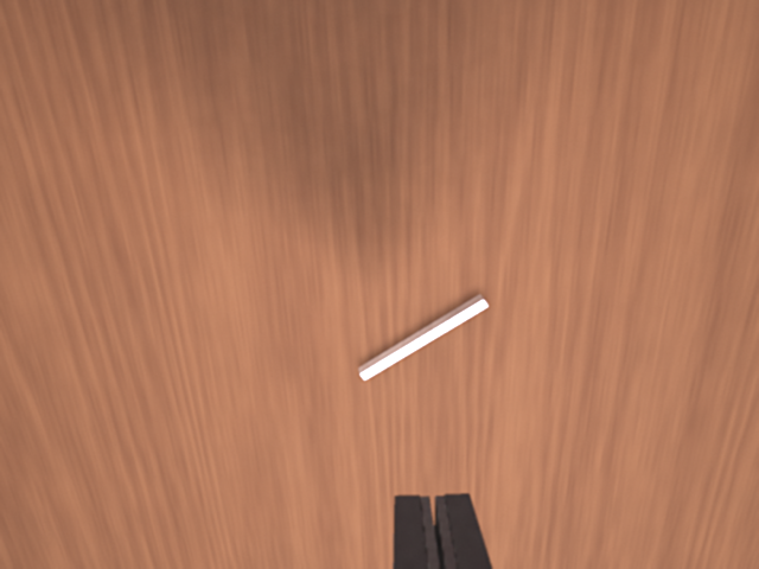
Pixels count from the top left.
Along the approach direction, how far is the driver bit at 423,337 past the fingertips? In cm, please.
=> Something like 8.5 centimeters.
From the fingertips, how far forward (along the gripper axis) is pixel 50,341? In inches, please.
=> That'd be 3.7 inches.
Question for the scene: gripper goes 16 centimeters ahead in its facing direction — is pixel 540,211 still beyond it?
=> no
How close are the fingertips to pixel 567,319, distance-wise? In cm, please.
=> 10.9 centimeters.
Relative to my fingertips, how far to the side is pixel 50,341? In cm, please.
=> Something like 14.4 centimeters to the left.
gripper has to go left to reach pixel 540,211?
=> no
